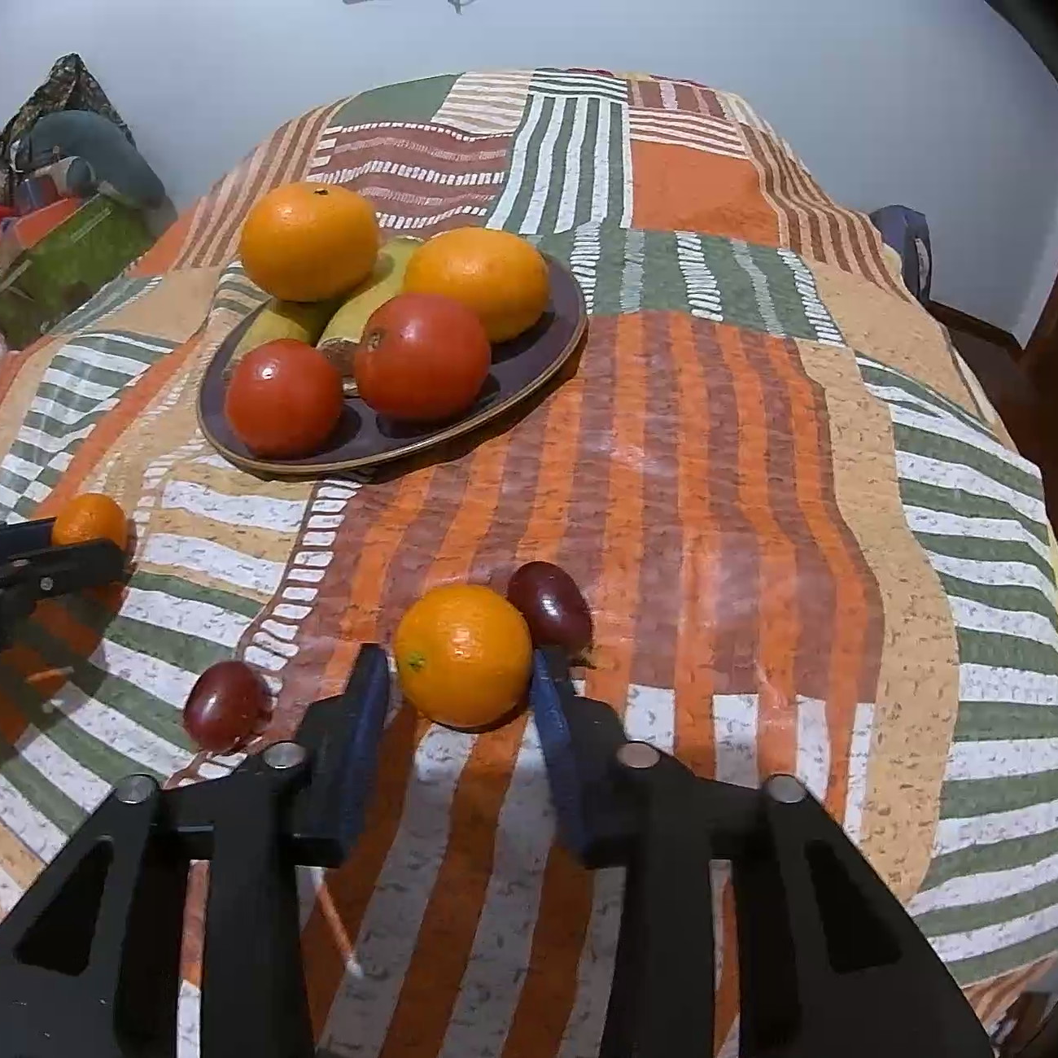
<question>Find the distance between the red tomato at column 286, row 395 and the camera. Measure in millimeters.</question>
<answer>I'd say 170 mm.</answer>
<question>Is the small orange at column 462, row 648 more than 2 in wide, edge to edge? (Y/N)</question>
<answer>N.</answer>
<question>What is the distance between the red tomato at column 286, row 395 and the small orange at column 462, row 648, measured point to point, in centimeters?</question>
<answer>Looks like 12 cm.</answer>
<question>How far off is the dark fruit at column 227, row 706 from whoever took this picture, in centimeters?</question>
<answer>Estimated at 12 cm.</answer>
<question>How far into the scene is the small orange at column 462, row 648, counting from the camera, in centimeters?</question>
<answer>Depth: 11 cm.</answer>
